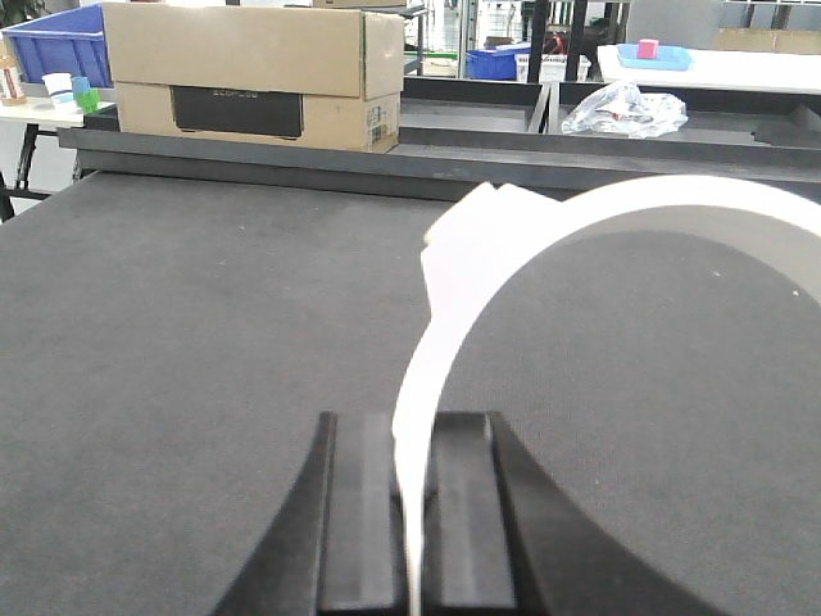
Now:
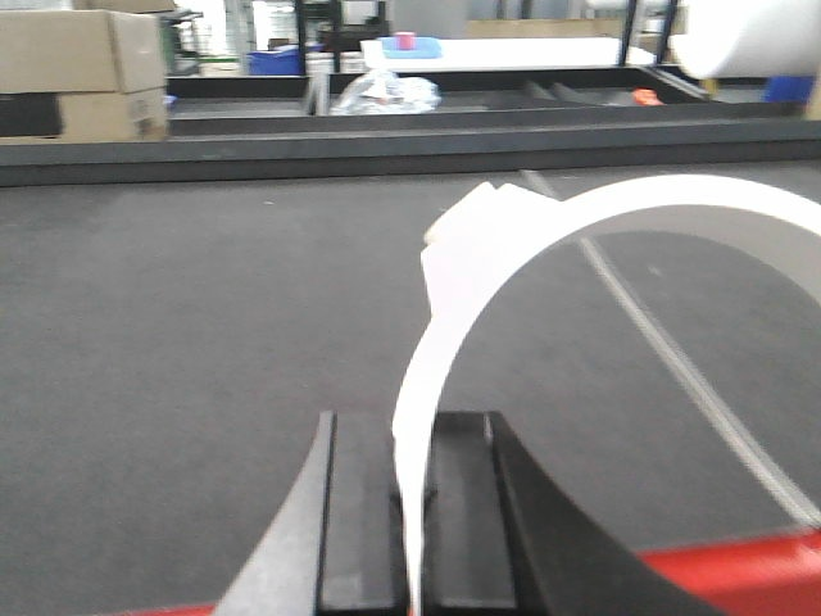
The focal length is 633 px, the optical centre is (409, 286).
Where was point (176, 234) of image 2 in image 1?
[395, 255]
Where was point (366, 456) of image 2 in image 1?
moved
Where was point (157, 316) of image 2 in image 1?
[369, 353]
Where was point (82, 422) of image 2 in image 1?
[282, 476]
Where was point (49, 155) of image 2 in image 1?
[286, 157]
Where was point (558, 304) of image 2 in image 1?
out of view
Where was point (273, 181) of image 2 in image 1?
hidden
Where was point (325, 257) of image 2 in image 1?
[556, 308]
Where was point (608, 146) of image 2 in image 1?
out of view
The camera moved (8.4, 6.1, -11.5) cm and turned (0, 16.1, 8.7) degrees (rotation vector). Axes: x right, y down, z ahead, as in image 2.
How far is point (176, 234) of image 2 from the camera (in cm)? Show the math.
Match in image 1: (395, 255)
Lens distortion: small
Without the rotation = (395, 255) rotated by (0, -16.1, -8.7) degrees = (207, 270)
Disparity in y = 270 - 234 = 36 px
Pixels from centre = 270 - 286 = -16 px
Depth = (focal length * move down - pixels from centre * move ahead) / disparity = (633 * 6.1 - (-16) * (-11.5)) / 36 = (3861.3 - 184) / 36 = 3677.3 / 36 = 102.1 cm
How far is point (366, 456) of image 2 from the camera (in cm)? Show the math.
Match in image 1: it moved, so can't triangulate
Estimated depth ≈ 9.9 cm
